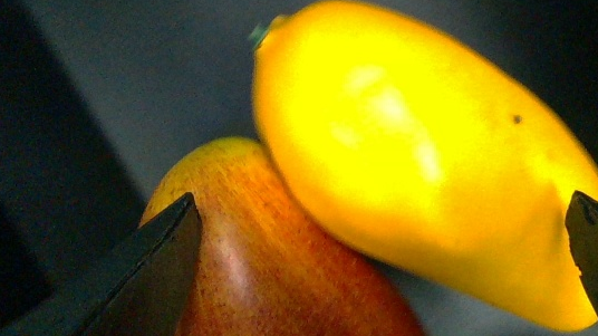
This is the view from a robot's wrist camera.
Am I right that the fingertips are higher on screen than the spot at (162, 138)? no
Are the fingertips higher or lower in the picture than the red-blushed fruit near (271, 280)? higher
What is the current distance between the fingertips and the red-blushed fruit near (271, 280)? 27 millimeters
